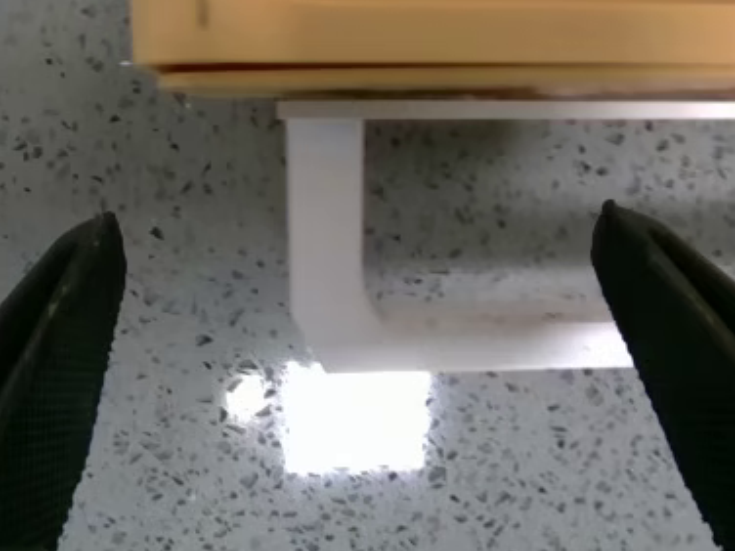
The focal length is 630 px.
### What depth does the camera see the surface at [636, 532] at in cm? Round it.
20 cm.

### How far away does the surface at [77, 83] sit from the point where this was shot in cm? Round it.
15 cm.

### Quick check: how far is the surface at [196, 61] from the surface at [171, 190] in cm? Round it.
8 cm.

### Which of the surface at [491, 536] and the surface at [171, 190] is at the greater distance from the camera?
The surface at [491, 536].

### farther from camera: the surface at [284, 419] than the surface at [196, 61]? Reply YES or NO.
YES.

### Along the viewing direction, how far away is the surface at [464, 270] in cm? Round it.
17 cm.

